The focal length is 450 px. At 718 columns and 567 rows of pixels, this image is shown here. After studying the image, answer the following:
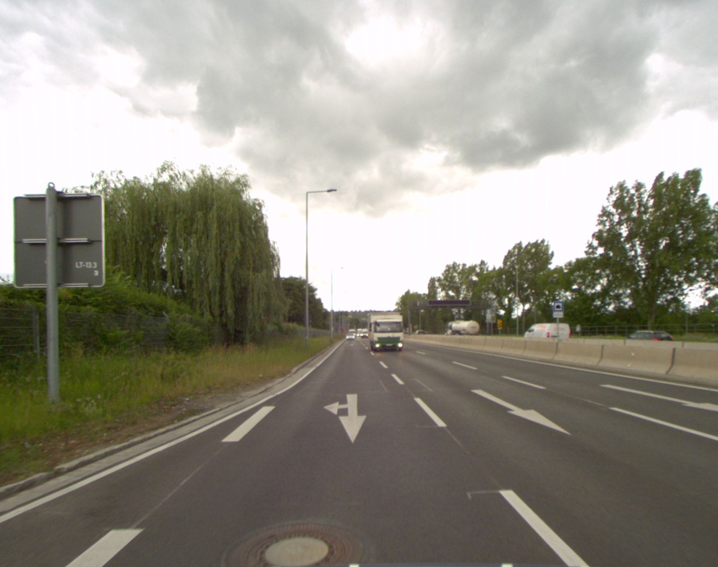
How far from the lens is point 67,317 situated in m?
11.8

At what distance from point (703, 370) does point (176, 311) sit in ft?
65.3

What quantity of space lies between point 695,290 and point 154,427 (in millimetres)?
57426

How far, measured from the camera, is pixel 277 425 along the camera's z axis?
803cm

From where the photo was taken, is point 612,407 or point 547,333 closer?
point 612,407

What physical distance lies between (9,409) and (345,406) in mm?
6078

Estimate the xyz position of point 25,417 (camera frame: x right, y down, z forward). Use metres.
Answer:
(-5.41, 2.17, 7.06)

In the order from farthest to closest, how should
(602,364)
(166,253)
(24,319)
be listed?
(166,253)
(602,364)
(24,319)

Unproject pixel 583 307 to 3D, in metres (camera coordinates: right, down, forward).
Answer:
(30.08, 3.44, 60.97)

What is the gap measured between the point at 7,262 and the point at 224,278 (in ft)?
52.8

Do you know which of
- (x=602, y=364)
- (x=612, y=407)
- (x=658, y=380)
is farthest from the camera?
(x=602, y=364)

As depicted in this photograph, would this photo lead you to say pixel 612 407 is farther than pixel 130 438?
Yes

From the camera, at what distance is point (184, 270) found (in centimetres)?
2296

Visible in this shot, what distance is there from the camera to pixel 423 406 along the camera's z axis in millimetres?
9425

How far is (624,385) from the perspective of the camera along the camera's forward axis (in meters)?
11.3

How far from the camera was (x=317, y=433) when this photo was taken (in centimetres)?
727

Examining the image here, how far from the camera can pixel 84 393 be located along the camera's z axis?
9.13 meters

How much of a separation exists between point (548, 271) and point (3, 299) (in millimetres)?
71349

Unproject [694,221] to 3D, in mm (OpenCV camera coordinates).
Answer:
(32682, -5818, 45475)

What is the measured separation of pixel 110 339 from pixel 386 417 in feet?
30.6

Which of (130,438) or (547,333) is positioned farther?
(547,333)

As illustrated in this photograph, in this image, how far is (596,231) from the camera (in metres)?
50.9

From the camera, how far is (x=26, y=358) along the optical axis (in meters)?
9.58
